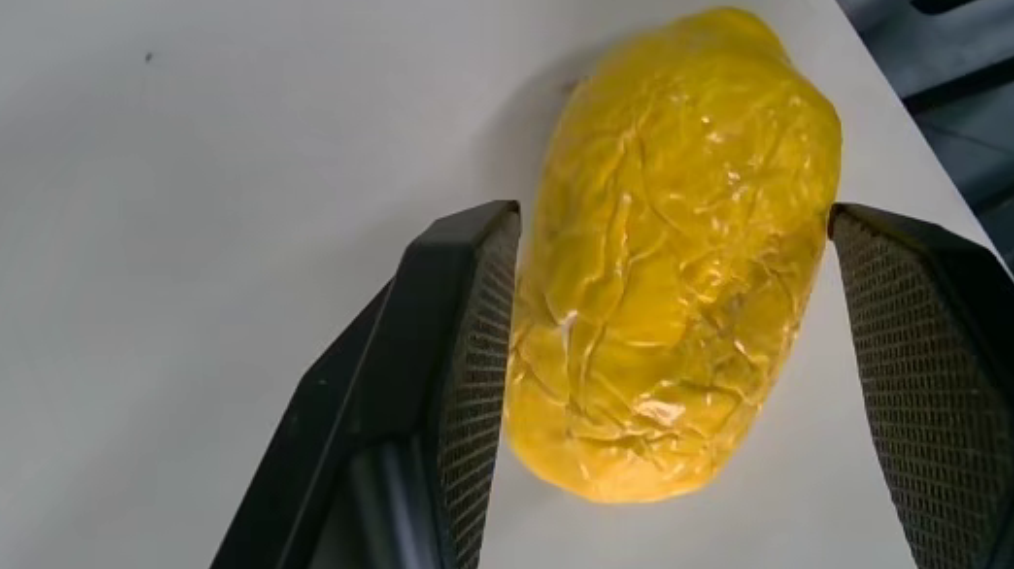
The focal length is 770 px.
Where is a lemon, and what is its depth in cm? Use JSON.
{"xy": [671, 247], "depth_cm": 10.0}
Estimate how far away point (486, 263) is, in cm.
8.8
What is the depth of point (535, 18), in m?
0.136
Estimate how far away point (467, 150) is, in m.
0.133
